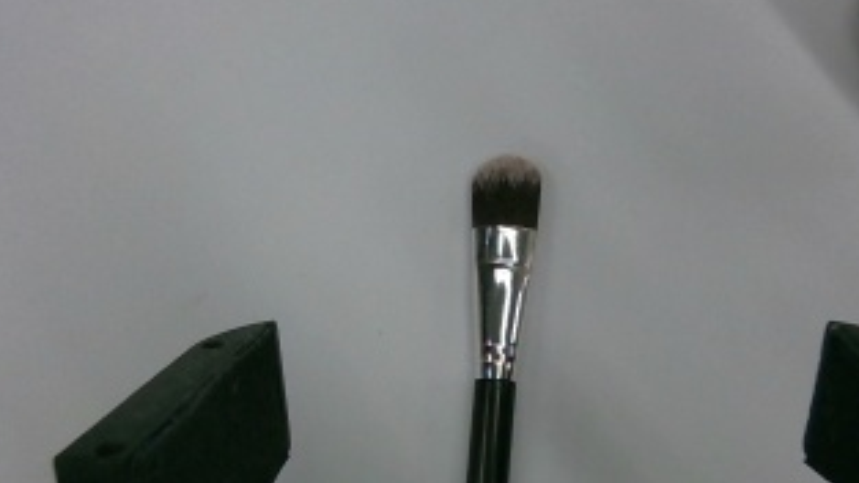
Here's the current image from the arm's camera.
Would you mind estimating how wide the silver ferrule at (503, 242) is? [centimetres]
roughly 1.3 cm
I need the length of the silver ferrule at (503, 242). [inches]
roughly 1.7 in
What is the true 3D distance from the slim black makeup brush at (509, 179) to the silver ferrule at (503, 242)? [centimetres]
roughly 2.0 cm
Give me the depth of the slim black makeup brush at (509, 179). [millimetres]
roughly 179 mm
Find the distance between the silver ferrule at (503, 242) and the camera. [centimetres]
roughly 17.6 cm
